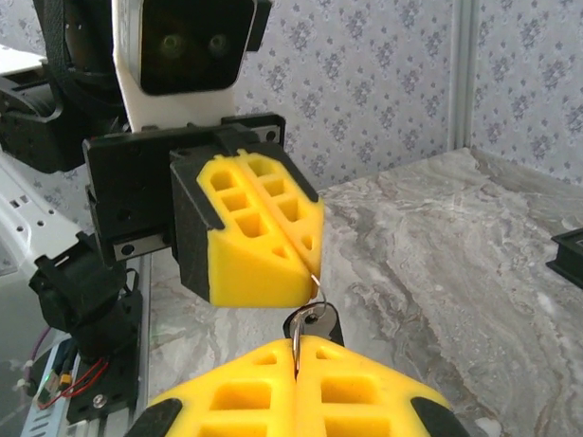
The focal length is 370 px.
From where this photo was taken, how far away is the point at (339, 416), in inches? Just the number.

2.3

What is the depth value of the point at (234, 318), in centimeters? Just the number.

47.9

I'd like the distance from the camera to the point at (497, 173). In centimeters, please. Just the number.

70.0

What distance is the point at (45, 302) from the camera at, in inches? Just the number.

14.9

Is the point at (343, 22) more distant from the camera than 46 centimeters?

yes

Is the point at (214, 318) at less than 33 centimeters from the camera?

no

